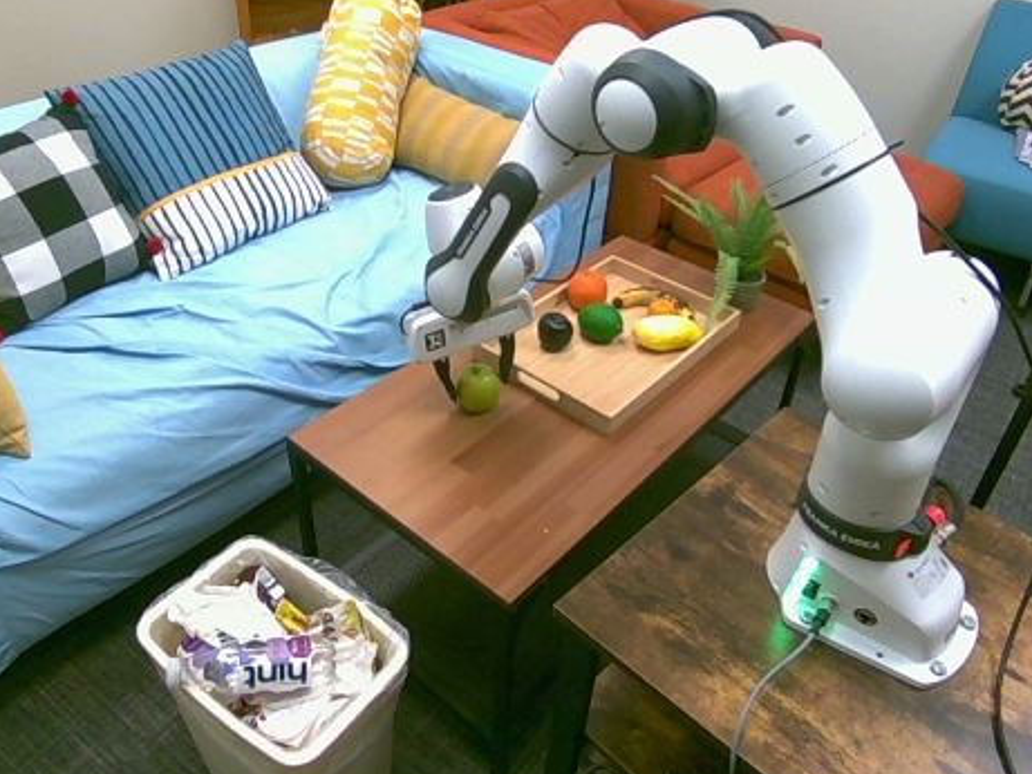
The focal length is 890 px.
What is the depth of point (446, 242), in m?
1.212
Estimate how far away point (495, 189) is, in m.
1.019
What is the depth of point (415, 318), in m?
1.288
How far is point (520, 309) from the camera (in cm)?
133.7
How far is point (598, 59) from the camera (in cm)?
90.6
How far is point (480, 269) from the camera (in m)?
1.080
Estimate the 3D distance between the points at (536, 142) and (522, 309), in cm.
39.2
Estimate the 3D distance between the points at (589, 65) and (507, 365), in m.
0.580
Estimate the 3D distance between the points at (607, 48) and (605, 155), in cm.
12.5
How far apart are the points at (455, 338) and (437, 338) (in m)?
0.029
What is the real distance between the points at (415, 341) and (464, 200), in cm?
22.7
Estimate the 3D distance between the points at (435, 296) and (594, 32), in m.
0.382
